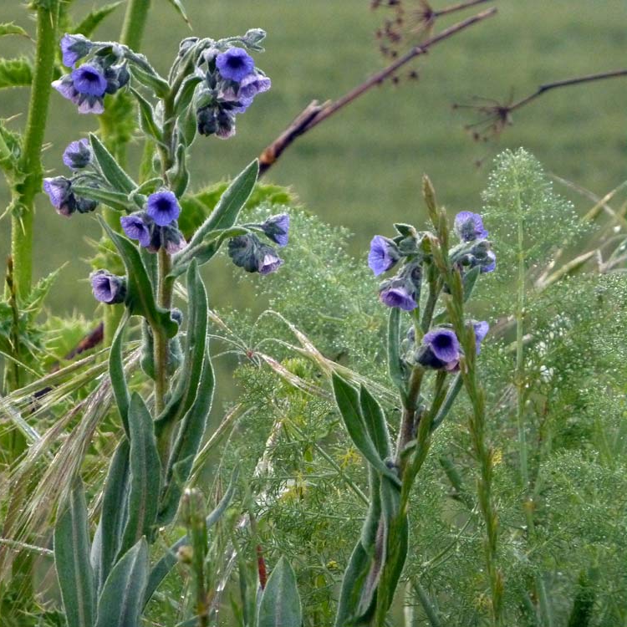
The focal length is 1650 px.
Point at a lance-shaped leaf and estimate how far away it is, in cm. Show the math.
Position in the image: (187, 446)
Edge pixels: (162, 524), (211, 360)
Size in the image = √((211 - 162)² + (524 - 360)²) = 171 px
Actual size ≈ 9.0 cm
Depth = focal length × actual size / size in the image = 1650 × 9.0 / 171 = 86.8 cm
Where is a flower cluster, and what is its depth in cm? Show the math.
Position in the image: (420, 253)
Edge pixels: (374, 275), (486, 237)
Size in the image = √((486 - 374)² + (275 - 237)²) = 118 px
Actual size ≈ 6.1 cm
Depth = focal length × actual size / size in the image = 1650 × 6.1 / 118 = 85.3 cm
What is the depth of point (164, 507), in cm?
87.4
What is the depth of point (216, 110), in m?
0.870
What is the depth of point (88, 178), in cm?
88.1
